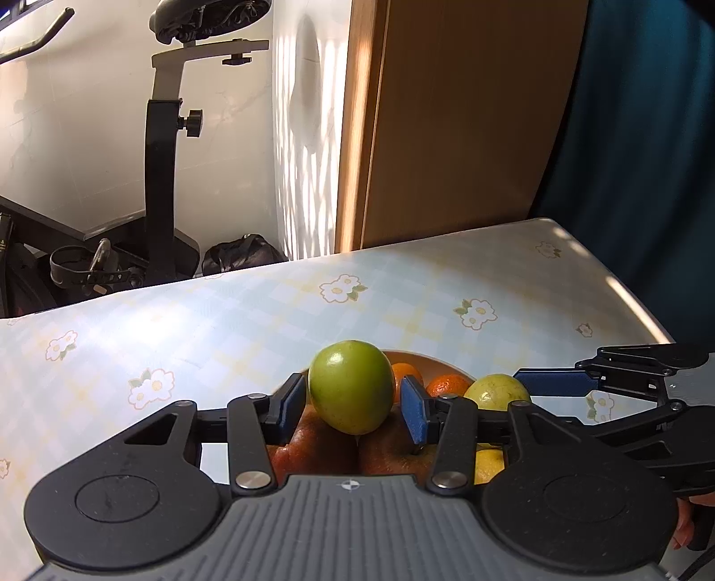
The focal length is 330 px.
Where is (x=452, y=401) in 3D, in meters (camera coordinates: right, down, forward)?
(0.034, 0.033, 0.104)

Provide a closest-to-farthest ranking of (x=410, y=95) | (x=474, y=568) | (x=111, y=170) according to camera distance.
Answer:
1. (x=474, y=568)
2. (x=410, y=95)
3. (x=111, y=170)

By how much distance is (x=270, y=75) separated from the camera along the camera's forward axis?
2.266 feet

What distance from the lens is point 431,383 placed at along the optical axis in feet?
0.75

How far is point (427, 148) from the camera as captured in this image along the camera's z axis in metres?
0.34

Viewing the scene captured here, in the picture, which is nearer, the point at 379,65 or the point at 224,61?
the point at 379,65

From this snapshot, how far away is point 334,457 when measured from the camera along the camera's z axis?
165mm

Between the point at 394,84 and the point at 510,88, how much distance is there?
0.515 feet

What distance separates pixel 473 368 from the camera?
271 mm

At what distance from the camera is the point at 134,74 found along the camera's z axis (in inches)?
20.95

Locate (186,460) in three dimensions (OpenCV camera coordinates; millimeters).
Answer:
(-39, 37, 65)

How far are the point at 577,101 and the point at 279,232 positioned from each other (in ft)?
2.97

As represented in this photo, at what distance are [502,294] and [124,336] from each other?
1.278ft

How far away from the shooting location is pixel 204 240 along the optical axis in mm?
958

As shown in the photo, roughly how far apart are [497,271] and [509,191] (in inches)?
6.23

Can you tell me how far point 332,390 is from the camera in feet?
0.50

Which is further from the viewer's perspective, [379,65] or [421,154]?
[421,154]

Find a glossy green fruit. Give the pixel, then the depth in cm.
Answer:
[351, 387], 15.0 cm
